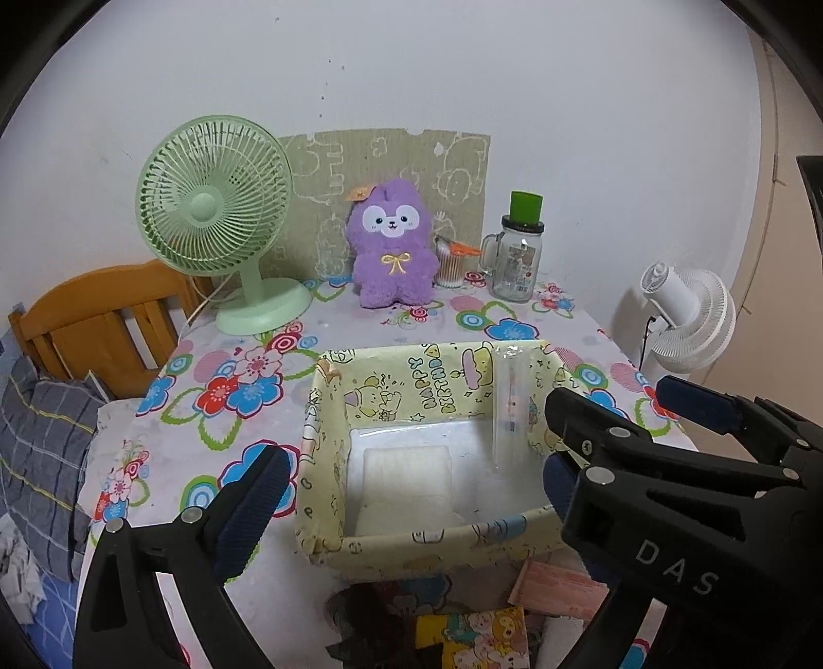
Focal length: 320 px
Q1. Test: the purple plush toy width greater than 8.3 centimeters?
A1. Yes

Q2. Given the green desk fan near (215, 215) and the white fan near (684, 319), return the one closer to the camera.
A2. green desk fan

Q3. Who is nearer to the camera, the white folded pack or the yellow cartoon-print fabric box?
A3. white folded pack

